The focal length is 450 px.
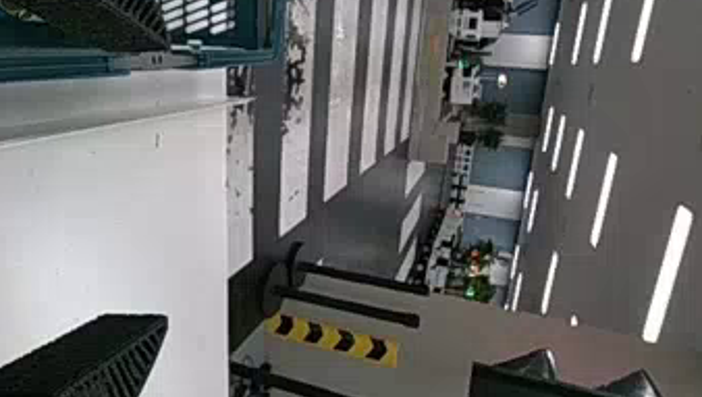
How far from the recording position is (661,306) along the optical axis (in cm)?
376.2

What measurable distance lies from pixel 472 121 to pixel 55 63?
14.743 meters

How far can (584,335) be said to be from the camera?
282.1 centimetres

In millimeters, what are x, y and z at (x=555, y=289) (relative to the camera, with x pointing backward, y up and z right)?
(-8037, -1602, 3587)

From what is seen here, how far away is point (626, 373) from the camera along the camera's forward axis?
2.501 metres

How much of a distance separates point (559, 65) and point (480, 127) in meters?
3.151

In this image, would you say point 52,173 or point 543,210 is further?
point 543,210

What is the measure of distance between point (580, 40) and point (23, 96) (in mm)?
10785

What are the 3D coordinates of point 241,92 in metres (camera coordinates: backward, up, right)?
(-2.043, 0.488, -0.502)

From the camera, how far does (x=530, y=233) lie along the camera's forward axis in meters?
11.980

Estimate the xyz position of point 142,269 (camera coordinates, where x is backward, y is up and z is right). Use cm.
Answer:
(-50.7, -8.0, -23.7)

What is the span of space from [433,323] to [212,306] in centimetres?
240.4

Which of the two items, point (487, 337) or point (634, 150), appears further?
point (634, 150)

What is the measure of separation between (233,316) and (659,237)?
3785mm

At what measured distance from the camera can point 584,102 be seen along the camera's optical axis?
802.0 centimetres

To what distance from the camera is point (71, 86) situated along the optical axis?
387 mm

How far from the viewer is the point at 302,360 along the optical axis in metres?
2.725

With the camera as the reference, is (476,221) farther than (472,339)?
Yes

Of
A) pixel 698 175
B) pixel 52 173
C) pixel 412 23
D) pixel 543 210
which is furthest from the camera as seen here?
pixel 543 210

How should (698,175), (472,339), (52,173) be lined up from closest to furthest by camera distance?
1. (52,173)
2. (472,339)
3. (698,175)

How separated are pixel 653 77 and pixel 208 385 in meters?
5.632

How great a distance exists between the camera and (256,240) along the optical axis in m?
2.436

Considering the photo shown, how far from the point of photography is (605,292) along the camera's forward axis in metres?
5.352
